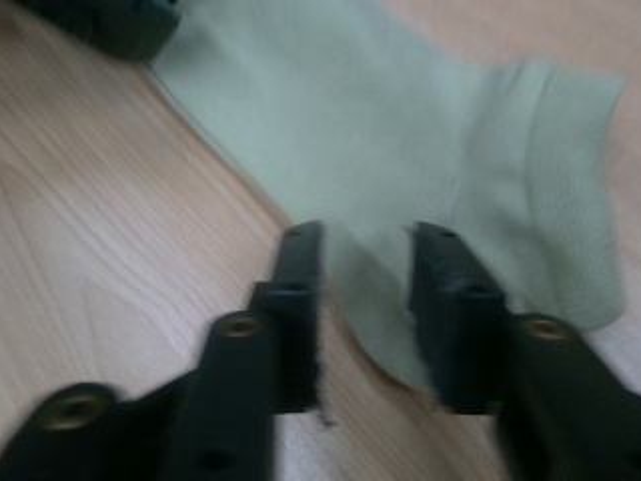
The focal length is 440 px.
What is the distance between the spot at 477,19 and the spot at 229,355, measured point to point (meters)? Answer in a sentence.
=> As the crow flies, the spot at 477,19 to the spot at 229,355 is 0.141 meters.
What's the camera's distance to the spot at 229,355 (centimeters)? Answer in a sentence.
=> The spot at 229,355 has a depth from the camera of 6.4 centimeters.
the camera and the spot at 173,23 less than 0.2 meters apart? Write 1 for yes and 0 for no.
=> 1
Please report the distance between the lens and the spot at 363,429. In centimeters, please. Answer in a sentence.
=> Along the camera's viewing axis, the spot at 363,429 is 11.7 centimeters out.
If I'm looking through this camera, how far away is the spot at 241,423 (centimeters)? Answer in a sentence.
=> The spot at 241,423 is at a depth of 5.2 centimeters.
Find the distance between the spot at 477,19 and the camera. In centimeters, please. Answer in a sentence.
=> The spot at 477,19 is at a depth of 14.7 centimeters.
